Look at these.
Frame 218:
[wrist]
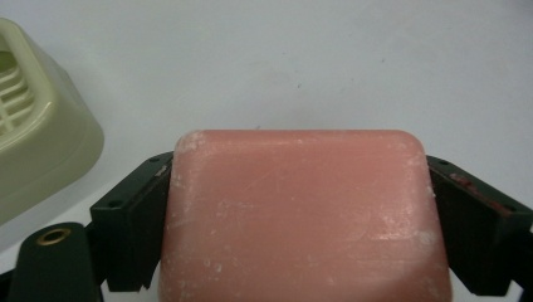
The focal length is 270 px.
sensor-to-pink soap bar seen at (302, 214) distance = 7.1 centimeters
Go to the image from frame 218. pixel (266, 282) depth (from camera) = 6.5 centimeters
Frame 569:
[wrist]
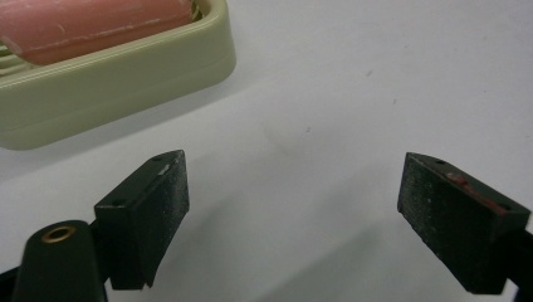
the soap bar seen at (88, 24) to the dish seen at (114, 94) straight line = 3.0 centimeters
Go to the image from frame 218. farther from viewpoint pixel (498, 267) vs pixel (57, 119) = pixel (57, 119)
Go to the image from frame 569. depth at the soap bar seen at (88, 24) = 11.3 centimeters
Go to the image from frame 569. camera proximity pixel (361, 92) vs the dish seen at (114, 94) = the dish seen at (114, 94)
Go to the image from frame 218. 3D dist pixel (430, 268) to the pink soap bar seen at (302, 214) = 3.4 centimeters
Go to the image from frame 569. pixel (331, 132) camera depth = 13.4 centimeters
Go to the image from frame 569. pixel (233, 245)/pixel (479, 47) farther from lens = pixel (479, 47)
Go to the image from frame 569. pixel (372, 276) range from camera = 10.3 centimeters
